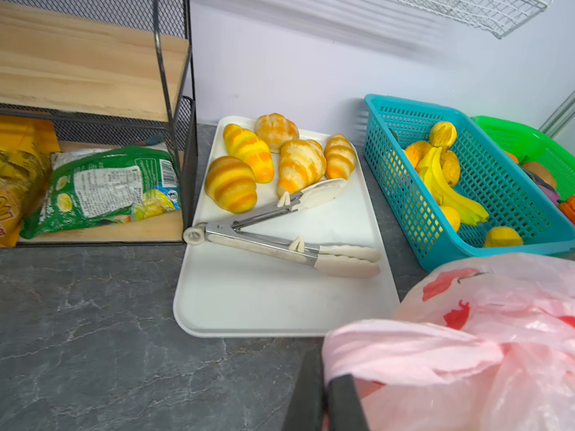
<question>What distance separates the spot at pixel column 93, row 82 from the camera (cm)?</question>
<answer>around 24.3 centimetres</answer>
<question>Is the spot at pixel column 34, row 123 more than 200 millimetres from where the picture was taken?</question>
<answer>yes</answer>
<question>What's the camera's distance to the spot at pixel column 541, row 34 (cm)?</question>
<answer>around 48.5 centimetres</answer>
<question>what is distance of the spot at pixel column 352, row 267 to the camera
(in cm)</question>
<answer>around 34.7 centimetres</answer>
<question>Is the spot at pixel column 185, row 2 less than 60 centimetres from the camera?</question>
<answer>yes</answer>
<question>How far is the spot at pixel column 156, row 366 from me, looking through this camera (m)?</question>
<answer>around 0.274 metres</answer>
